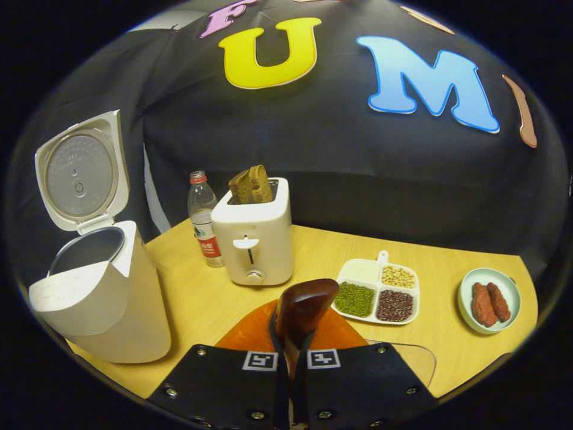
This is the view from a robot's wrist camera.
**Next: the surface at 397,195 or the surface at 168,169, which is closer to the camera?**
the surface at 397,195

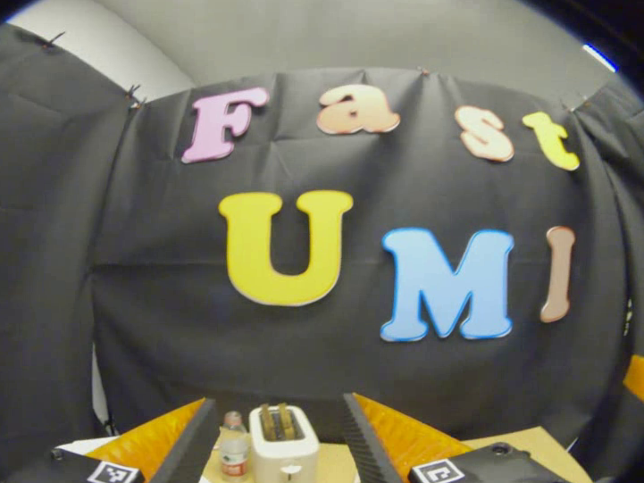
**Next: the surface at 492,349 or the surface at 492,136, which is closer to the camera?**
the surface at 492,349

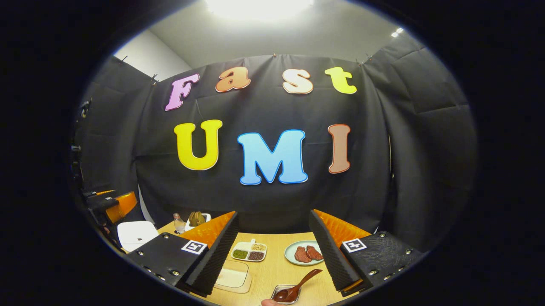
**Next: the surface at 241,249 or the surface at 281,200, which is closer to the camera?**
the surface at 241,249

